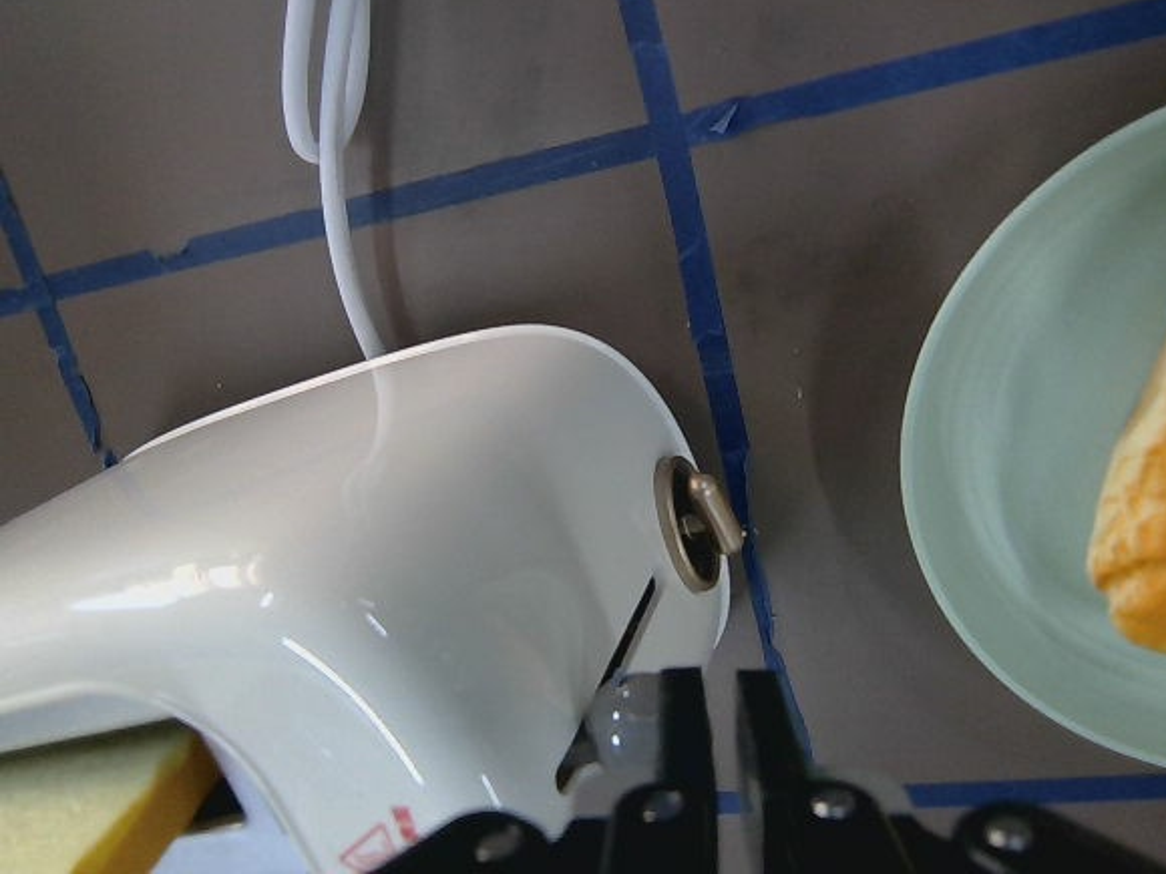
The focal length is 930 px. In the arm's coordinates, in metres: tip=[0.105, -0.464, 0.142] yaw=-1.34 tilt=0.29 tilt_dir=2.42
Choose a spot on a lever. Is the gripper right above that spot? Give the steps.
Lever: pixel (622, 716)
Where the gripper would land: (795, 458)
Error right in the image: about -0.020 m
Error up in the image: about -0.005 m
Image right, in the arm's axes = (cos(yaw), sin(yaw)) = (cos(-1.34), sin(-1.34)) = (0.229, -0.973)
Image up, in the arm's axes = (-sin(yaw), cos(yaw)) = (0.973, 0.229)
Move = error right * image right + error up * image up = -0.020 * (0.229, -0.973) + (-0.005) * (0.973, 0.229) = (-0.009, 0.018) m
Target = tip + move = (0.105, -0.464) + (-0.009, 0.018) = (0.096, -0.446) m
Length of the move = sqrt((-0.009)^2 + 0.018^2) = 0.02012 m
Lined up (within 0.02 m)? 0.02012 >= 0.02, so no
